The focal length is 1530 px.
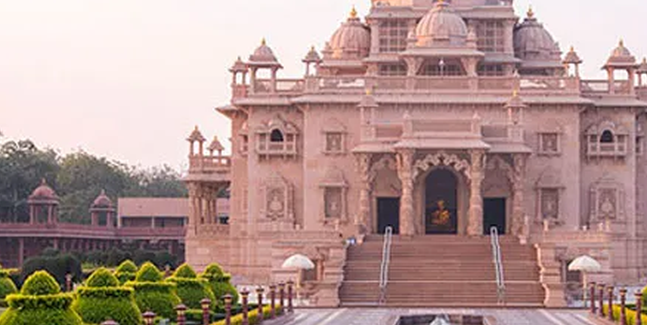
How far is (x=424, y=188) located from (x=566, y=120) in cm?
624

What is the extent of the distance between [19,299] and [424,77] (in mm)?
38486

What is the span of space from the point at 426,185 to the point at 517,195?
4.43 metres

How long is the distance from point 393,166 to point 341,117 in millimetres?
3163

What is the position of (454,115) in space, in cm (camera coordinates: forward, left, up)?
(5955, -511, 182)

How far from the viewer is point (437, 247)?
2058 inches

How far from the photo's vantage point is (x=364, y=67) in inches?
2627

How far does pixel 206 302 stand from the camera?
2868 cm

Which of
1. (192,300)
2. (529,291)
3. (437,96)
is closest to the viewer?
(192,300)

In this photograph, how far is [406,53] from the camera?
203 feet

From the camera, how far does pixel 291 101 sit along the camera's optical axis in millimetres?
61041

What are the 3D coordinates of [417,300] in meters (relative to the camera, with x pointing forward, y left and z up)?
(46.16, -2.84, -4.18)

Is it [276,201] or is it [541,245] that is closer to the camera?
[541,245]

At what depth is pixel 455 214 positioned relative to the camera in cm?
6072

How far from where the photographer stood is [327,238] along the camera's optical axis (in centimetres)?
5255

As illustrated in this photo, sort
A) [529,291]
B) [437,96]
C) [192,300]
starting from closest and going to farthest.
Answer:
[192,300] → [529,291] → [437,96]

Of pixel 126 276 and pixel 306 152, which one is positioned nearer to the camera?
pixel 126 276

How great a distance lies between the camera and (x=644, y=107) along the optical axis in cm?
6186

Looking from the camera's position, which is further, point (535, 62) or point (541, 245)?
point (535, 62)

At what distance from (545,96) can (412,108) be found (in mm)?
5323

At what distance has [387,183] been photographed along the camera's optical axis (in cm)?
5979

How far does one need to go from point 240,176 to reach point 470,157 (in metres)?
12.2

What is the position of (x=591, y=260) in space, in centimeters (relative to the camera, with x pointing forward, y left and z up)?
(4727, -836, -307)
